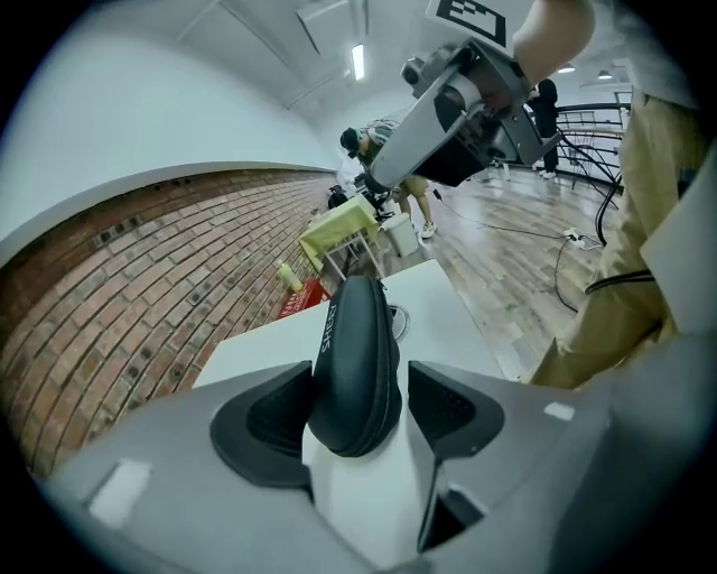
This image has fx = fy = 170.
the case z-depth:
10.3 cm
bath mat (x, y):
bath mat not found
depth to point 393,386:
9.5 cm
